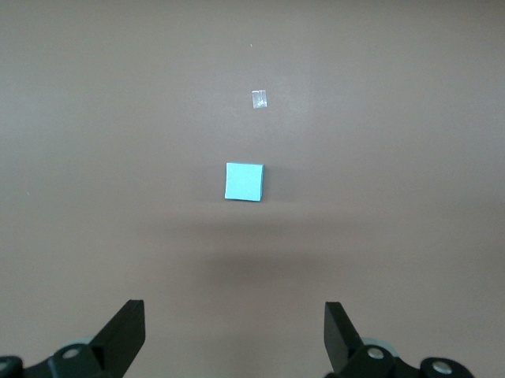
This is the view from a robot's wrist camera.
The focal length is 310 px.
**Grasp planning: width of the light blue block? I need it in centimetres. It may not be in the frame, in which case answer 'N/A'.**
about 6.2 centimeters

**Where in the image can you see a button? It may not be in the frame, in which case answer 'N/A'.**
N/A

